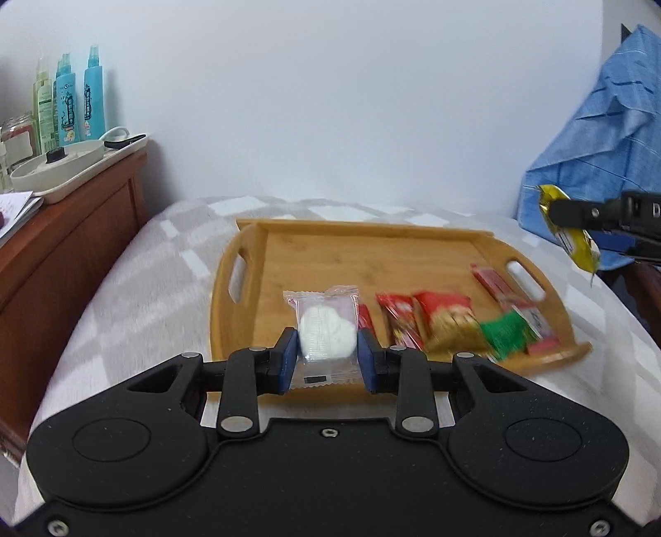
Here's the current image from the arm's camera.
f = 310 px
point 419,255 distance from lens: 0.38 m
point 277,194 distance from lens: 0.60 m
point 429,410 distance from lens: 0.06 m
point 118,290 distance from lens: 0.31 m
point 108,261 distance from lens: 0.37 m
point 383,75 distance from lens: 0.48 m
